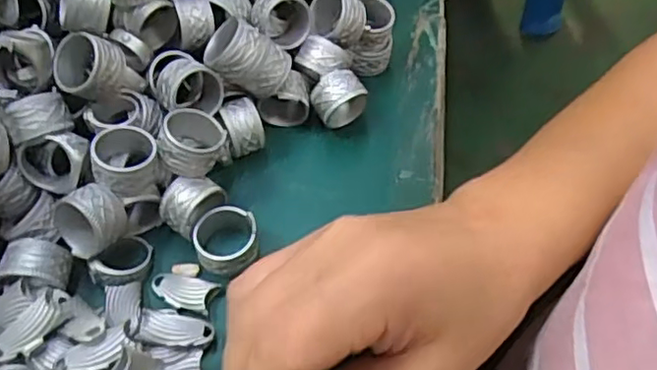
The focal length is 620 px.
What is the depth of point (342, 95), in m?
0.31
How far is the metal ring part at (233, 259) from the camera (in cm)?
28.3
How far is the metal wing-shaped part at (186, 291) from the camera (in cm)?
27.3
